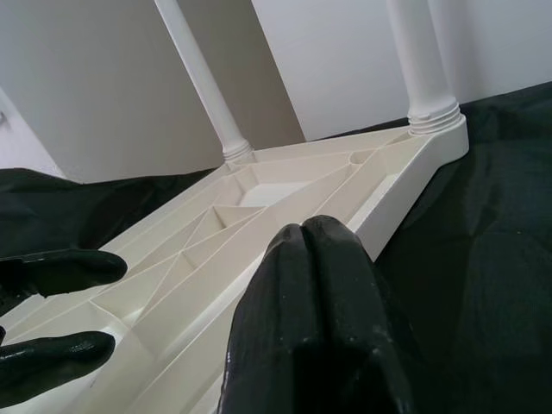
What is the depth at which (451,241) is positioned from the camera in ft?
0.826

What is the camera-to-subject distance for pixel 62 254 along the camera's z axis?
0.210m

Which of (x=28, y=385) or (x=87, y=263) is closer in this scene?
(x=28, y=385)

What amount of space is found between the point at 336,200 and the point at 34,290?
22.8cm

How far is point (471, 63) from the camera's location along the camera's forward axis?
1.465 feet

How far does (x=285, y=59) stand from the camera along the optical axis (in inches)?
23.70

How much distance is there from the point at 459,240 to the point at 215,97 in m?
0.425

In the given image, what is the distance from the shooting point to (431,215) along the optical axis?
0.291 meters

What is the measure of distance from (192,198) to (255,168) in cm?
10.5

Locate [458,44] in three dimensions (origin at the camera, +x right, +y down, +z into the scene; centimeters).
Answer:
(23.3, -19.8, 44.4)

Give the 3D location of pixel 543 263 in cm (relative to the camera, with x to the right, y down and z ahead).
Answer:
(15.4, 3.6, 20.0)

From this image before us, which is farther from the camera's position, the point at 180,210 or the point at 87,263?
the point at 180,210

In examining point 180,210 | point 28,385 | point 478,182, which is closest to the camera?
point 28,385

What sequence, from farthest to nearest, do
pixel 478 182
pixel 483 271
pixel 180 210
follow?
pixel 180 210
pixel 478 182
pixel 483 271

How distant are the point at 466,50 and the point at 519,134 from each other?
0.150 m

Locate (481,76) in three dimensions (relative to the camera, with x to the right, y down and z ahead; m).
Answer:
(0.265, -0.159, 0.448)

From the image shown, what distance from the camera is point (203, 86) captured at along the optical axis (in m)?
0.548

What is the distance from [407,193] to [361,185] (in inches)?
1.90

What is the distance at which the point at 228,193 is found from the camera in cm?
49.2

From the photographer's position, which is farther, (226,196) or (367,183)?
(226,196)

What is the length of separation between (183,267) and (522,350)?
0.803 ft

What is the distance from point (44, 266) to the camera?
0.671 feet

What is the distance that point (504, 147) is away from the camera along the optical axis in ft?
1.128
